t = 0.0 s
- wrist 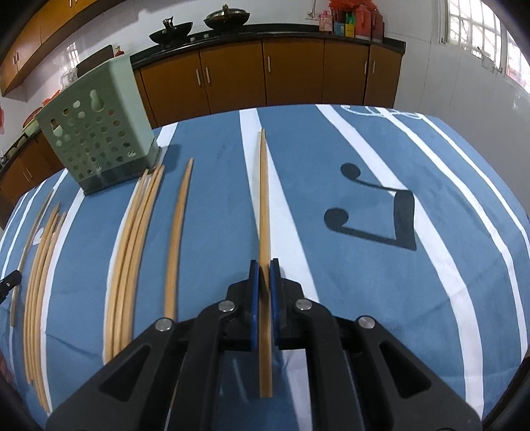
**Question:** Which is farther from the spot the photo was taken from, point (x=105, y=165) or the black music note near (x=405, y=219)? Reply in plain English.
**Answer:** That would be point (x=105, y=165).

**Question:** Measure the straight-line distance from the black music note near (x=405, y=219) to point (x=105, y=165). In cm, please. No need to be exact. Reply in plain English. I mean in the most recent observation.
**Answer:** Around 32 cm, point to point.

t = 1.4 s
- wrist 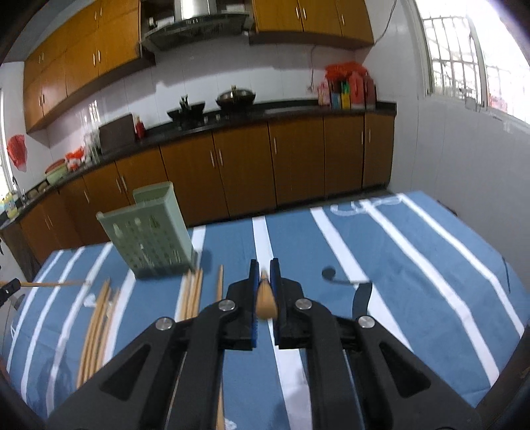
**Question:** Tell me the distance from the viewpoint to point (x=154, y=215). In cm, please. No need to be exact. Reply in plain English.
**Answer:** It's roughly 26 cm from the lens.

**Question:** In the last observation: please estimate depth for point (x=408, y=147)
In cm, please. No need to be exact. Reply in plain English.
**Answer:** Around 134 cm.

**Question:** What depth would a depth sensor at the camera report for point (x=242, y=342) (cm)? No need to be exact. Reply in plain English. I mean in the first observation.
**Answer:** About 6 cm from the camera.

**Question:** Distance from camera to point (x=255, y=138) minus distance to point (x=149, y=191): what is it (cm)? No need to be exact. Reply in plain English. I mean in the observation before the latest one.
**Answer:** It's 5 cm farther away.

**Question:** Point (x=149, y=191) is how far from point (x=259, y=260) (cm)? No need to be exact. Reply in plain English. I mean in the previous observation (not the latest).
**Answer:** About 14 cm, straight-line.

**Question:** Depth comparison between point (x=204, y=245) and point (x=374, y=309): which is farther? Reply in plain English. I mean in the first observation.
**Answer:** The more distant is point (x=204, y=245).

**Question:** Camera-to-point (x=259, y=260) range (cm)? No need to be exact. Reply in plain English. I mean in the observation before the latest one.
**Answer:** The depth is 13 cm.

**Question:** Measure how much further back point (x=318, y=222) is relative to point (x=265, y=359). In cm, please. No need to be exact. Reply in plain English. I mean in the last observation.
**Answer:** 22 cm more distance.

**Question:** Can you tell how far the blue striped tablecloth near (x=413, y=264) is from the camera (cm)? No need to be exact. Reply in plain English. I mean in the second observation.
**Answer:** I'd estimate 27 cm.

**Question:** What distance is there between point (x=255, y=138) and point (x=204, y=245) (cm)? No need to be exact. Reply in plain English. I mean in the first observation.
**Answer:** Looks like 15 cm.

